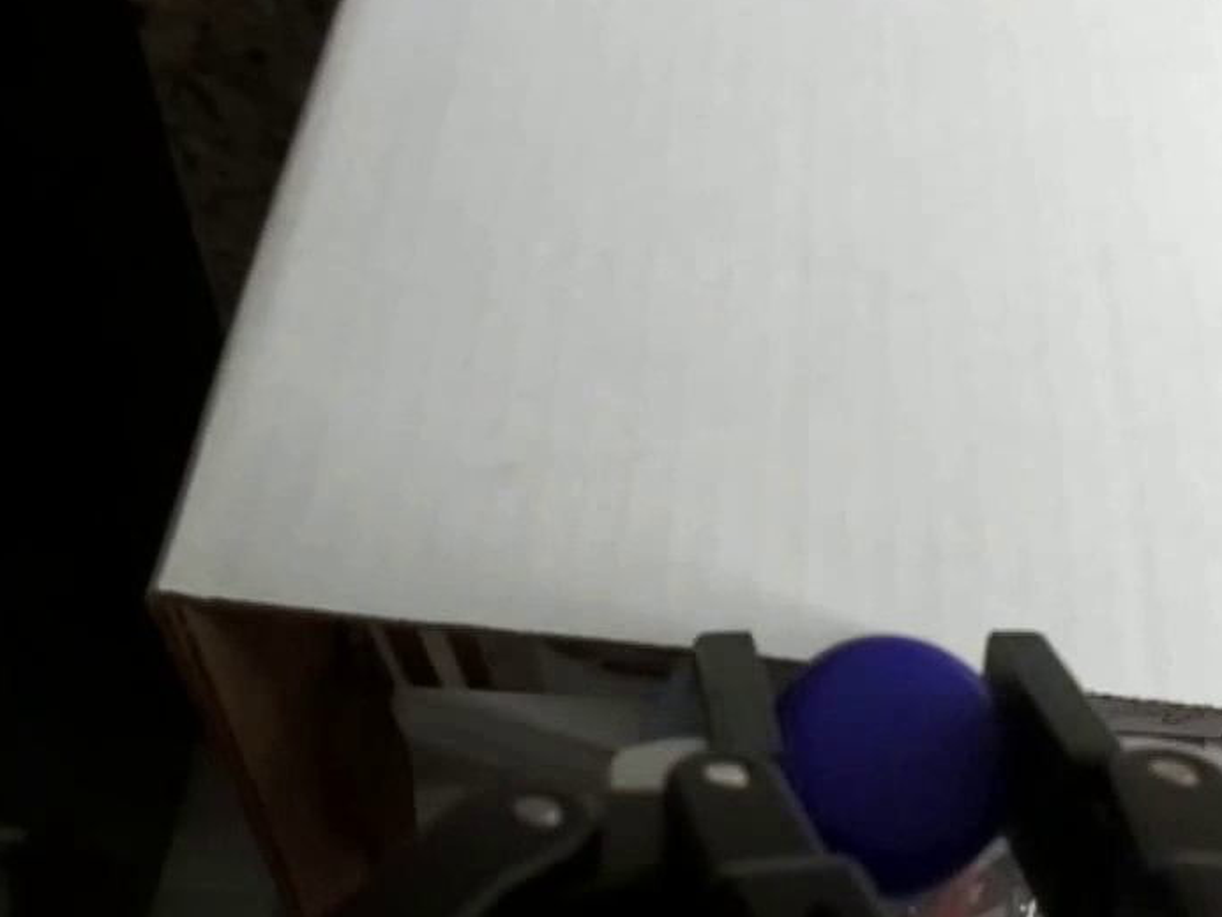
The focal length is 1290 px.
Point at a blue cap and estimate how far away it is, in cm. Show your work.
Position in the image: (887, 707)
Opposite edges: (837, 645), (962, 867)
Span in the image = √((962 - 837)² + (867 - 645)²) = 255 px
True span ≈ 2.9 cm
Distance = focal length × true span / span in the image = 1290 × 2.9 / 255 = 14.7 cm
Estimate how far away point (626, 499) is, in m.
0.187
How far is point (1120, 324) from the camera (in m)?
0.214
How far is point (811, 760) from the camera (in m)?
0.147
